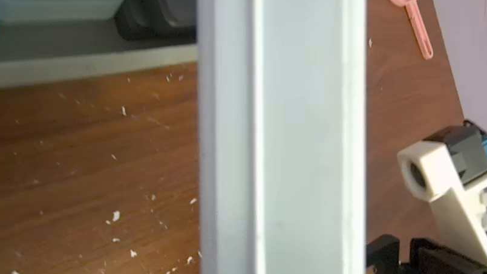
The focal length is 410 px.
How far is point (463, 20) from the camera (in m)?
0.69
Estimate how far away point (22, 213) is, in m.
0.22
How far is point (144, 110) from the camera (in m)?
0.28
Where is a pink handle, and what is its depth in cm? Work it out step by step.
Location: (412, 6)
Edge pixels: (410, 1), (429, 58)
Size in pixels = sqrt((429 - 410)^2 + (58 - 1)^2) = 60 px
True size ≈ 8.5 cm
Distance = focal length * true size / size in pixels = 410 * 8.5 / 60 = 58.1 cm
